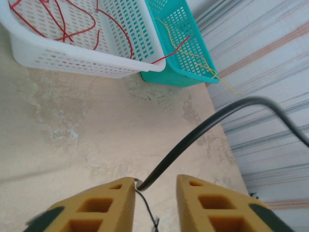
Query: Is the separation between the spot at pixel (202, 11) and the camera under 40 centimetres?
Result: no
